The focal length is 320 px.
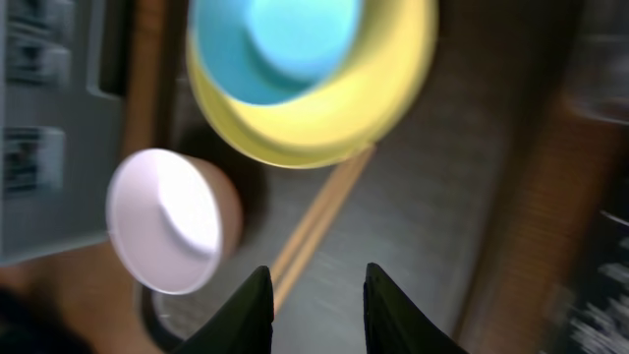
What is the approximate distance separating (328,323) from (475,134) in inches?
7.28

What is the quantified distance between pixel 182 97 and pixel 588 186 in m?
0.316

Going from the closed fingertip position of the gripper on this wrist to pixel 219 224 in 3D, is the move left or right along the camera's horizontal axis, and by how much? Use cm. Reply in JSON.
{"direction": "left", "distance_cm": 6.9}

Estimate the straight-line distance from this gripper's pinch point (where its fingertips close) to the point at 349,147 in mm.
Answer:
144

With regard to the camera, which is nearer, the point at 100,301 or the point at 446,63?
the point at 446,63

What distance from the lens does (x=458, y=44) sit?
0.208 meters

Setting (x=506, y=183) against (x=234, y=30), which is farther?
(x=234, y=30)

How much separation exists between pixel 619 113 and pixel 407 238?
0.470 ft

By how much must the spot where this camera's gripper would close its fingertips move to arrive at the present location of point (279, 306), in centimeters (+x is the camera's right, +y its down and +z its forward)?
(-2.8, 8.1, 18.6)

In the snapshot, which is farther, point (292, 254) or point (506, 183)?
point (292, 254)

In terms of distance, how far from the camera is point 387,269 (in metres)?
0.241

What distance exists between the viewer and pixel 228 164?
28.5 cm

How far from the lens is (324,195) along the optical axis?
0.832ft

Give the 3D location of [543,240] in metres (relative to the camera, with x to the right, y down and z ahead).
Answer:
(0.148, 0.041, 0.201)

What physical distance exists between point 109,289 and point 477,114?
0.414 m

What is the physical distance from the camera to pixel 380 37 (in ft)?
0.722

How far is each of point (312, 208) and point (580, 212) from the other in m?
0.177

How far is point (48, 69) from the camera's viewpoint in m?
0.260

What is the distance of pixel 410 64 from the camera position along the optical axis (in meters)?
0.208

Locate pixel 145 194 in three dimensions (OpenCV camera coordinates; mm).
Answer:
(-151, 17, 290)

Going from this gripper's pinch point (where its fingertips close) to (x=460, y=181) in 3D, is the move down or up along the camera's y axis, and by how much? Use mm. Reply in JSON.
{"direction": "up", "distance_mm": 31}

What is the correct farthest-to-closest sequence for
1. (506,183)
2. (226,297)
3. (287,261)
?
(226,297) → (287,261) → (506,183)

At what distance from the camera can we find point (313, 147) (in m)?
0.247

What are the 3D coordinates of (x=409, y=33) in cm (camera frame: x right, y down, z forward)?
(6.4, -9.2, 20.7)

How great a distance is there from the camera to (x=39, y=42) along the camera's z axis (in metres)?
0.250

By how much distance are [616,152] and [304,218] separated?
8.08 inches

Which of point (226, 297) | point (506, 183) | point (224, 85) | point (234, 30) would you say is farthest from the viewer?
point (226, 297)
